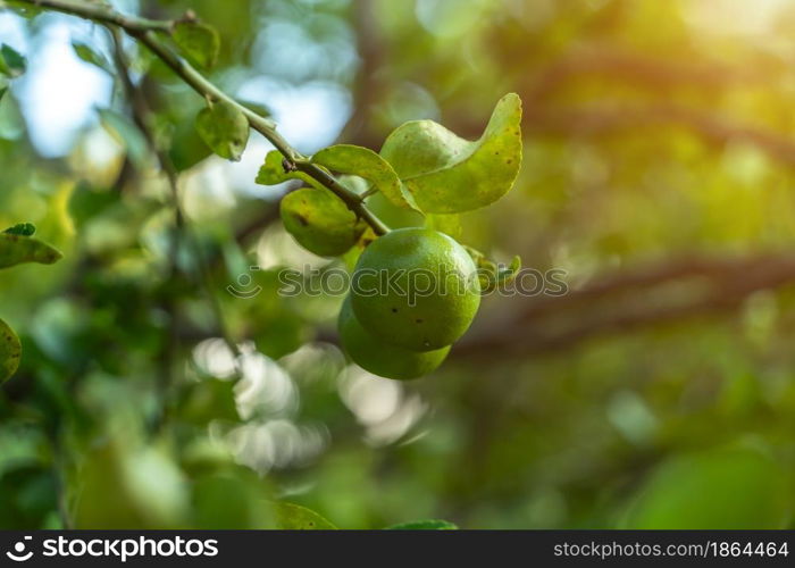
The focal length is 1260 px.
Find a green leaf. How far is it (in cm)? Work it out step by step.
Position in the image: (458, 160)
Opposite edges: (398, 174), (520, 147)
Apparent size = √((520 − 398)² + (174 − 147)²) = 125 px
True size ≈ 4.5 cm
Depth = focal length × true size / apparent size = 1260 × 4.5 / 125 = 45.4 cm
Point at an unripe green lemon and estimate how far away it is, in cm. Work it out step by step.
Position in the image: (416, 289)
Opposite edges: (353, 274), (479, 305)
Apparent size = √((479 − 353)² + (305 − 274)²) = 130 px
True size ≈ 4.4 cm
Depth = focal length × true size / apparent size = 1260 × 4.4 / 130 = 42.6 cm
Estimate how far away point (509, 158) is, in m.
0.438
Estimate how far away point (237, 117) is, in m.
0.454
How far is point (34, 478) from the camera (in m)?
0.612
